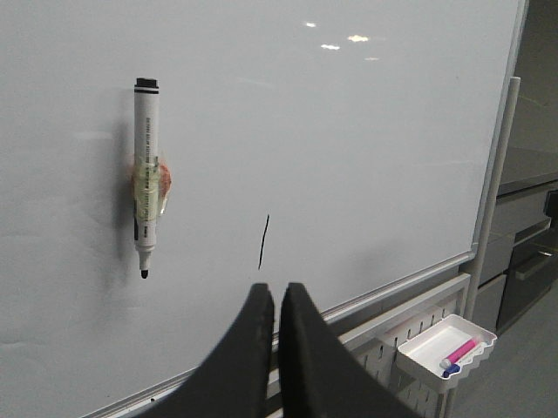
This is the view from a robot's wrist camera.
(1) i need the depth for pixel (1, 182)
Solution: 25cm
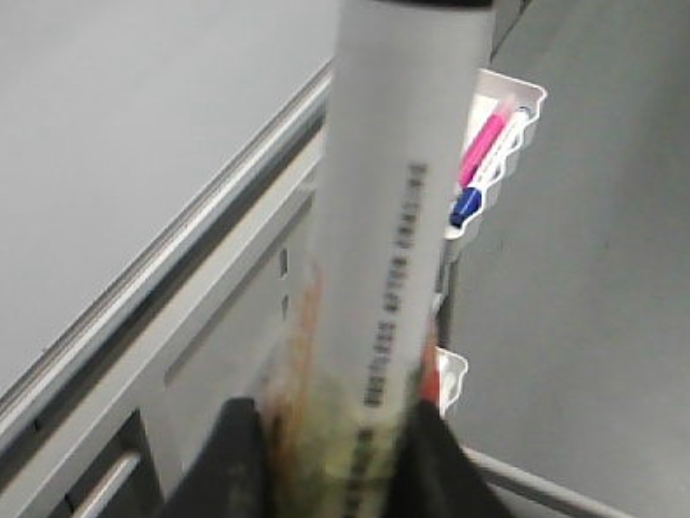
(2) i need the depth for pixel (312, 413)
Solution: 9cm
